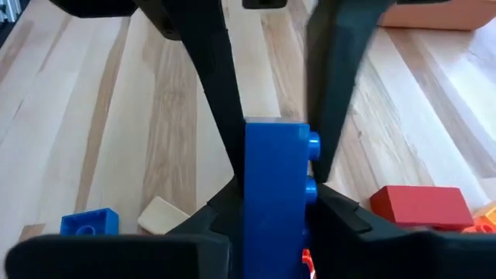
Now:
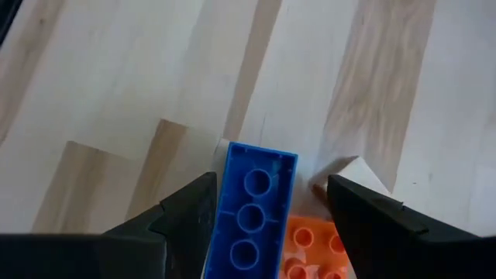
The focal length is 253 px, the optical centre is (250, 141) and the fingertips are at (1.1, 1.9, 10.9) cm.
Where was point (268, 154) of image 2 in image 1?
[91, 214]
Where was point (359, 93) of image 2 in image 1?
[162, 160]
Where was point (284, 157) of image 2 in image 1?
[101, 212]
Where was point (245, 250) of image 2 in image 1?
out of view
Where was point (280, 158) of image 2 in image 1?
[100, 213]
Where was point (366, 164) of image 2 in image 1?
[164, 200]
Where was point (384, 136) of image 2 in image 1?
[183, 179]
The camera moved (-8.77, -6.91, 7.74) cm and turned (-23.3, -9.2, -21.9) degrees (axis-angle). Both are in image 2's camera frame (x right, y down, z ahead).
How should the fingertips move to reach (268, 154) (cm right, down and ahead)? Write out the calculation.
Match in image 1: (91, 214)
Lens distortion: small
Without the rotation = (91, 214) rotated by (23.3, 9.2, 21.9) degrees = (146, 57)
Parallax in x = 146 - 268 = -122 px
Pixels from centre = 146 - 250 = -104 px
Depth = (focal length · move right - pixels from centre · move ahead) / parallax = (253 · (-8.77) - (-104) · 7.74) / (-122) = (-2218.81 - (-804.96)) / (-122) = -1413.85 / (-122) = 11.6 cm
Right of the camera = (x - centre x) · depth / focal length = (268 - 250) · 11.6 / 253 = 0.8 cm
Down from the camera = (y - centre y) · depth / focal length = (154 - 141) · 11.6 / 253 = 0.6 cm
Offset = (right, down, depth) - fingertips = (0.8, 0.6, 11.6) - (1.1, 1.9, 10.9) = (-0.3, -1.3, 0.7) cm
Between the fingers? maybe
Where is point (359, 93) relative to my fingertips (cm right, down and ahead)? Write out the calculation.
Match in image 1: (162, 160)
Lens distortion: small
Without the rotation = (162, 160) rotated by (23.3, 9.2, 21.9) degrees = (220, 29)
Parallax in x = 220 - 359 = -139 px
Pixels from centre = 220 - 250 = -30 px
Depth = (focal length · move right - pixels from centre · move ahead) / parallax = (253 · (-8.77) - (-30) · 7.74) / (-139) = (-2218.81 - (-232.2)) / (-139) = -1986.61 / (-139) = 14.3 cm
Right of the camera = (x - centre x) · depth / focal length = (359 - 250) · 14.3 / 253 = 6.2 cm
Down from the camera = (y - centre y) · depth / focal length = (93 - 141) · 14.3 / 253 = -2.7 cm
Offset = (right, down, depth) - fingertips = (6.2, -2.7, 14.3) - (1.1, 1.9, 10.9) = (5.1, -4.6, 3.4) cm
Between the fingers? no
